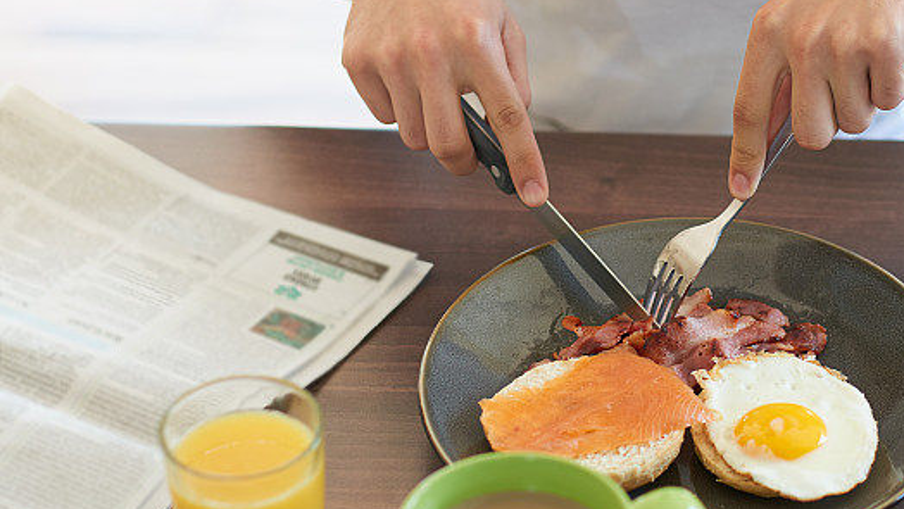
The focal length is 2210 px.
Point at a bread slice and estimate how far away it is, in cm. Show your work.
Location: (602, 461)
Endpoints: (509, 383), (666, 468)
Apparent size = √((666 − 509)² + (468 − 383)²) = 179 px
Actual size ≈ 8.2 cm
Depth = focal length × actual size / apparent size = 2210 × 8.2 / 179 = 101.2 cm
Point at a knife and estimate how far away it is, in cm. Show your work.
Location: (549, 214)
Endpoints: (461, 97), (640, 318)
Apparent size = √((640 − 461)² + (318 − 97)²) = 284 px
Actual size ≈ 14.6 cm
Depth = focal length × actual size / apparent size = 2210 × 14.6 / 284 = 113.6 cm
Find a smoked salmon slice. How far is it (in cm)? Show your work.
Location: (590, 406)
Endpoints: (480, 416), (696, 395)
Apparent size = √((696 − 480)² + (416 − 395)²) = 217 px
Actual size ≈ 10.2 cm
Depth = focal length × actual size / apparent size = 2210 × 10.2 / 217 = 103.9 cm
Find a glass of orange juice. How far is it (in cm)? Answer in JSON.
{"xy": [249, 506], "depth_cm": 90.7}
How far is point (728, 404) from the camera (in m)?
1.048
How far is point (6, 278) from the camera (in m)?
1.174
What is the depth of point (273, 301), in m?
1.169
